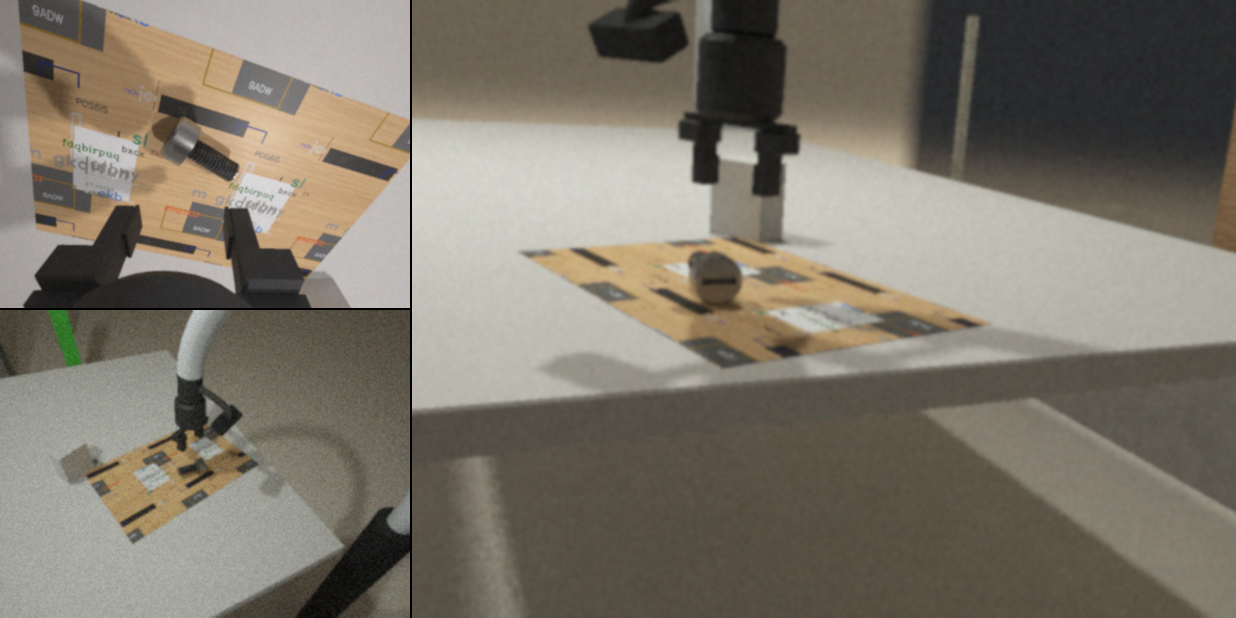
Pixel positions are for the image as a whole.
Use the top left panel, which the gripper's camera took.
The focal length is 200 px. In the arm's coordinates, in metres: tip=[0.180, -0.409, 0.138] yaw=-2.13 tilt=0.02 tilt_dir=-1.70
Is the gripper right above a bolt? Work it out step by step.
Bolt: pixel (199, 152)
Going straight down, the gripper lands at: (188, 156)
Error right in the picture: about 0.010 m
Error up in the picture: about 0.016 m
Picture right, in the arm's axes = (cos(yaw), sin(yaw)) = (cos(-2.13), sin(-2.13)) = (-0.531, -0.848)
Picture up, in the arm's axes = (-sin(yaw), cos(yaw)) = (0.848, -0.531)
Move = error right * picture right + error up * picture up = 0.010 * (-0.531, -0.848) + 0.016 * (0.848, -0.531) = (0.008, -0.017) m
Goal = tip + move = (0.180, -0.409) + (0.008, -0.017) = (0.188, -0.426) m
Length of the move = sqrt(0.008^2 + (-0.017)^2) = 0.019 m
Lined up (within 0.02 m)? 0.019 < 0.02, so yes
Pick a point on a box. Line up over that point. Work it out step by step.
Box: pixel (328, 307)
Going straight down, the gripper lands at: (188, 156)
Error right in the picture: about 0.175 m
Error up in the picture: about -0.189 m
Picture right, in the arm's axes = (cos(yaw), sin(yaw)) = (cos(-2.13), sin(-2.13)) = (-0.531, -0.848)
Picture up, in the arm's axes = (-sin(yaw), cos(yaw)) = (0.848, -0.531)
Move = error right * picture right + error up * picture up = 0.175 * (-0.531, -0.848) + (-0.189) * (0.848, -0.531) = (-0.253, -0.048) m
Goal = tip + move = (0.180, -0.409) + (-0.253, -0.048) = (-0.073, -0.457) m
Length of the move = sqrt((-0.253)^2 + (-0.048)^2) = 0.258 m
Already lined up (within 0.02 m)? 0.258 >= 0.02, so no
